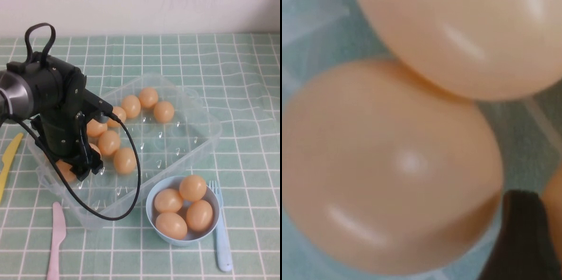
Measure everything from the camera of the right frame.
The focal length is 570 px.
1. Pick the nearer of the spot at (546, 76) and the spot at (546, 117).
spot at (546, 76)
2. From where this photo was taken, how far away is the spot at (467, 117)? Use cm. Digits only.
10.7
3. Estimate the distance from the camera to the spot at (383, 31). Use cm. Digits only.
9.7
